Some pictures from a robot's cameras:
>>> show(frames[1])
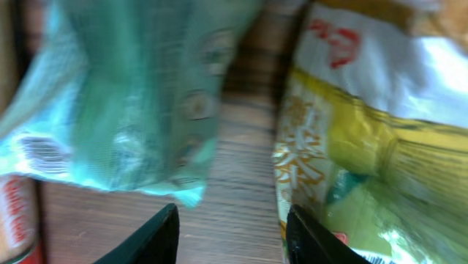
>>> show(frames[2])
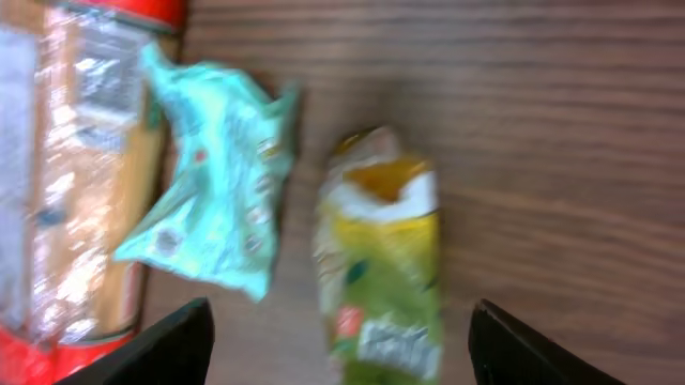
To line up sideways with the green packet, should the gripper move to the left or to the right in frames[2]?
left
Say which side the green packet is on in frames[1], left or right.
left
